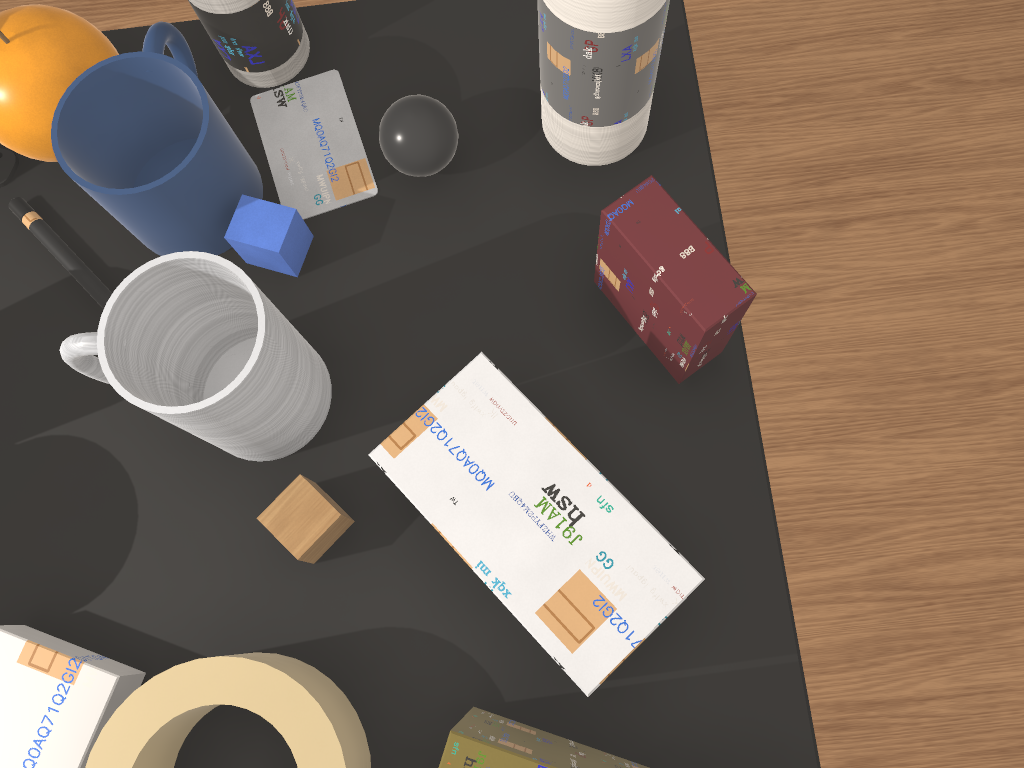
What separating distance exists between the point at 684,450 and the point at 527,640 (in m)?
0.12

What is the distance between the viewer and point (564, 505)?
370 mm

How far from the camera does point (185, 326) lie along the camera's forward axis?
42.3 cm

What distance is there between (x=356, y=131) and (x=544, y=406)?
7.64 inches

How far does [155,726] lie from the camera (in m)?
0.38

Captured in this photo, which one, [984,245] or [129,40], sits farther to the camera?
[984,245]

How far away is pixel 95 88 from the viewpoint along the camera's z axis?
1.441 ft

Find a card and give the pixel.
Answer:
[313,145]

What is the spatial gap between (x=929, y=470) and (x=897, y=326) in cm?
23.5

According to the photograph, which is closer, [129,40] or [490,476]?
[490,476]

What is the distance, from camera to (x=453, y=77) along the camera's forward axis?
511mm

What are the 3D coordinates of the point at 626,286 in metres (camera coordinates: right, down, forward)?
(0.056, -0.047, 0.429)

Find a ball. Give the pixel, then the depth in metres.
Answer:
(418, 135), 0.457 metres

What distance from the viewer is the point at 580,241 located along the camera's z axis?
48.0cm

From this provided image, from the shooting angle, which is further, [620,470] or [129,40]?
[129,40]

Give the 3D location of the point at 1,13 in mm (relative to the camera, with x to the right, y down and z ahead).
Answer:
(-263, -191, 455)

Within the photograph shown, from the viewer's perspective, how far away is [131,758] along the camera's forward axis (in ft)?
1.24

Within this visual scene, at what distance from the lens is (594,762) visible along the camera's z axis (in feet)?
1.21

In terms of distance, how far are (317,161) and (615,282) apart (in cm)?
18.9
